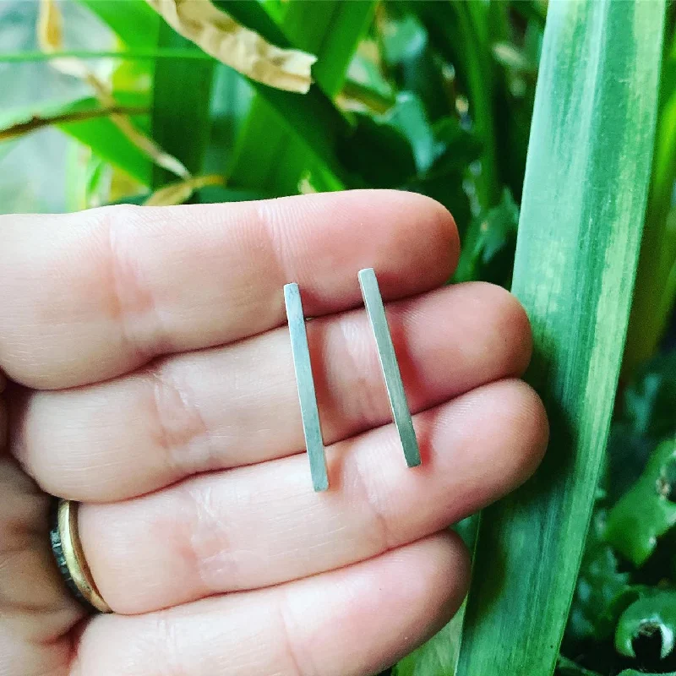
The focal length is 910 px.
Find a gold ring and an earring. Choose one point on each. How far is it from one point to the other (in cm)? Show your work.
Gold ring: at (73, 556), depth ≈ 14.1 cm
Earring: at (306, 387), depth ≈ 12.6 cm
Gap across the image ≈ 4.5 cm
Depth gap = 14.1 - 12.6 = 1.5 cm
Straight-line distance = √(gap across the image² + depth gap²) = √(4.5² + 1.5²) = 4.7 cm
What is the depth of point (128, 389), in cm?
13.4
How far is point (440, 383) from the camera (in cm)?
13.0
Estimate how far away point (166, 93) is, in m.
0.16
